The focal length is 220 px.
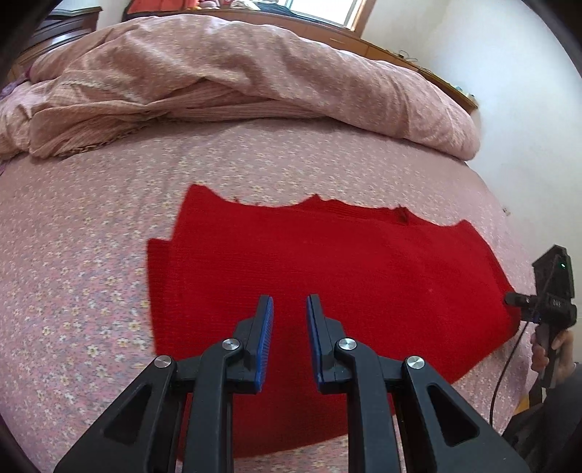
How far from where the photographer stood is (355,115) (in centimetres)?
39.0

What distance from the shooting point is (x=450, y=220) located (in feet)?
1.145

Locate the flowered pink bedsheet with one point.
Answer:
(72, 254)

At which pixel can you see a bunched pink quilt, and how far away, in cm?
(218, 80), 24.6 cm

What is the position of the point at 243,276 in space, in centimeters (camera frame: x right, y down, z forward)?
(-3.5, 2.3, 15.7)

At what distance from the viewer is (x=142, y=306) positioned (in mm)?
152

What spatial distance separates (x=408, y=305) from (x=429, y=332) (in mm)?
31

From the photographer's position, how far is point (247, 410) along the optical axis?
0.106m

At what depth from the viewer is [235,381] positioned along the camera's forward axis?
0.208ft

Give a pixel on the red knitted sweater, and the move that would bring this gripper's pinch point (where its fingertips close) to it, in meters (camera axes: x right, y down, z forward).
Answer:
[327,262], offset (0.030, -0.020, 0.055)

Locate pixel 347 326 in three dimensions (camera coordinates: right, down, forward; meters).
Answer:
(0.041, 0.059, 0.151)

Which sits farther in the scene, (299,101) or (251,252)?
(299,101)

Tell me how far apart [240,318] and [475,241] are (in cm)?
36.2

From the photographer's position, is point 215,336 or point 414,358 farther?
point 215,336

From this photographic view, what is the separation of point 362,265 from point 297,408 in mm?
130

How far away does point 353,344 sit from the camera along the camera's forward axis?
0.078 metres

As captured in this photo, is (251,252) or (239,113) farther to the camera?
(239,113)

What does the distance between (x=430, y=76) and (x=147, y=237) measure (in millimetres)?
2240

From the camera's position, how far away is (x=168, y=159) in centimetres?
25.7

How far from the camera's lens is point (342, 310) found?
15.8 cm

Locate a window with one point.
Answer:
(321,11)
